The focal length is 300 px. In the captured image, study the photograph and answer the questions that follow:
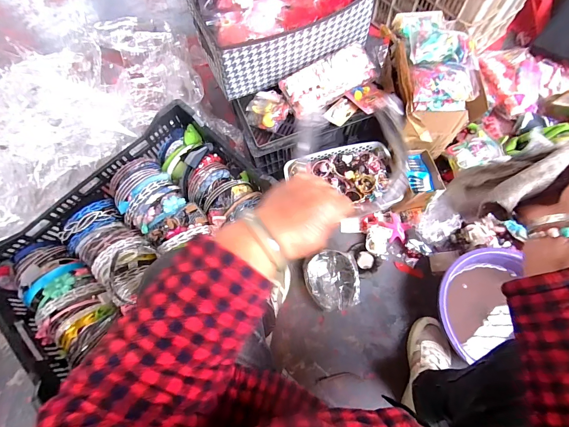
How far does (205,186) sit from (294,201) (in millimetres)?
484

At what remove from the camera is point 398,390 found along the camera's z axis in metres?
0.689

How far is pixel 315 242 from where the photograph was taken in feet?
0.953

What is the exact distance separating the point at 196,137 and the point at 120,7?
3.207ft

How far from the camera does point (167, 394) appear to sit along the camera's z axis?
0.772 ft

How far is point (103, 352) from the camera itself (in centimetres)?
24.3

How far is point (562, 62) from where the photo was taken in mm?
1008

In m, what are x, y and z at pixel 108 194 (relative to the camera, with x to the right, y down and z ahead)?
(-0.446, -0.049, 0.750)

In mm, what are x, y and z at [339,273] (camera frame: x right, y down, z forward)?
(148, 161, 793)

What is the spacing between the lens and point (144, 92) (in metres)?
1.021

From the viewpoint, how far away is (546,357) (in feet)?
0.922

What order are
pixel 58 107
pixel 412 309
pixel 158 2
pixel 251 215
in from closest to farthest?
pixel 251 215
pixel 412 309
pixel 58 107
pixel 158 2

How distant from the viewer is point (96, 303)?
25.64 inches

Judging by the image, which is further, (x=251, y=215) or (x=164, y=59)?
(x=164, y=59)

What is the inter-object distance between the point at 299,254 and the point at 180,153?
57.6 centimetres

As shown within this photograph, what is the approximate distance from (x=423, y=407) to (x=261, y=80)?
0.810 metres

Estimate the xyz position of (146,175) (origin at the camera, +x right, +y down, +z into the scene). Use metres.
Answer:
(-0.349, -0.096, 0.748)

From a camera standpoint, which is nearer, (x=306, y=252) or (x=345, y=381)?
(x=306, y=252)

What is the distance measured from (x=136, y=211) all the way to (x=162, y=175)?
118 millimetres

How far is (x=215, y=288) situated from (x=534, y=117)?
1.084 meters

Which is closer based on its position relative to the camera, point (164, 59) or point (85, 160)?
point (85, 160)

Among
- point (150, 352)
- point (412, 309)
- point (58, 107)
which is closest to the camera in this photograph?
point (150, 352)

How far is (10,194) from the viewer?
0.660 m
